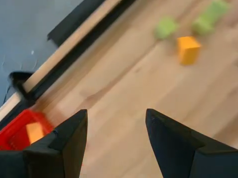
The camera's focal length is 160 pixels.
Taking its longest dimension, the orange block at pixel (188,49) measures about six centimetres.
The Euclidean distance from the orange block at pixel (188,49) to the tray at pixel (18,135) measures thirty-nine centimetres.
